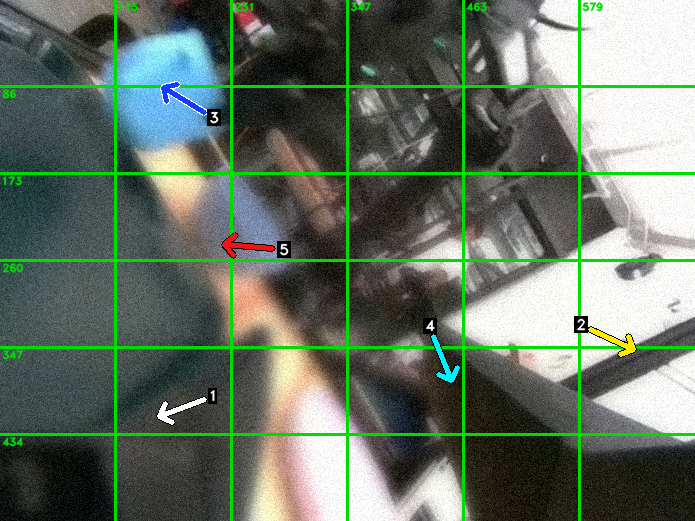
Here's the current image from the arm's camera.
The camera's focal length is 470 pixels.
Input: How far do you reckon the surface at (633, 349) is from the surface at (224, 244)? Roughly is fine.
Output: 637mm.
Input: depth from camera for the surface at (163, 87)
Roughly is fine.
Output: 360mm.
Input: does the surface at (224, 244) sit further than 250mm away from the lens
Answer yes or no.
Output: Yes.
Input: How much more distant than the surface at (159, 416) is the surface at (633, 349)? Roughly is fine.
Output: 688mm.
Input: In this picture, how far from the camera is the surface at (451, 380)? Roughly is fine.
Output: 91mm.
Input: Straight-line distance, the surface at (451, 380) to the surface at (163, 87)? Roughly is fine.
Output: 354mm.
